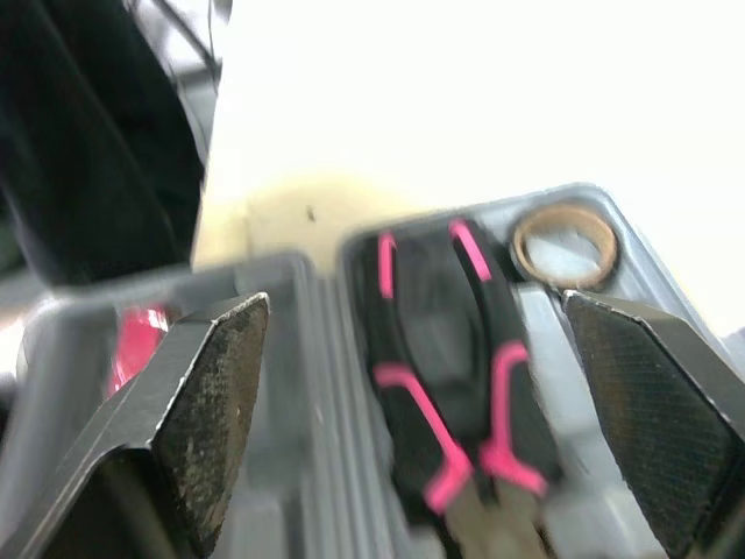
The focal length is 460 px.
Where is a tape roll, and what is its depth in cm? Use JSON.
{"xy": [560, 216], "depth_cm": 18.2}
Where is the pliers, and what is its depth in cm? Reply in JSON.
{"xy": [513, 451], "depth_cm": 13.7}
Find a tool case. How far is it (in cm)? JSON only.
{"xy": [314, 495], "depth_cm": 13.9}
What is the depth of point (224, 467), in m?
0.072
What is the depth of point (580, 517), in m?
0.128
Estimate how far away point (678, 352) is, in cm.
6.6
